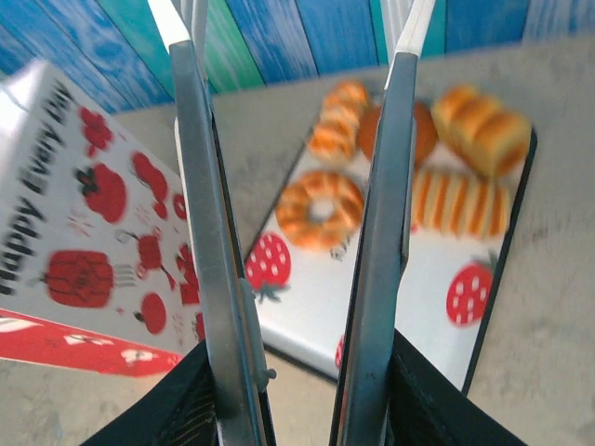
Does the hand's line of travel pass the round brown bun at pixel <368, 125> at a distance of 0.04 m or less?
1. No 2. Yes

1. No

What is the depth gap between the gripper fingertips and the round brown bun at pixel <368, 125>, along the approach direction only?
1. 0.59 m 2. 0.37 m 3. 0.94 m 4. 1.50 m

2. 0.37 m

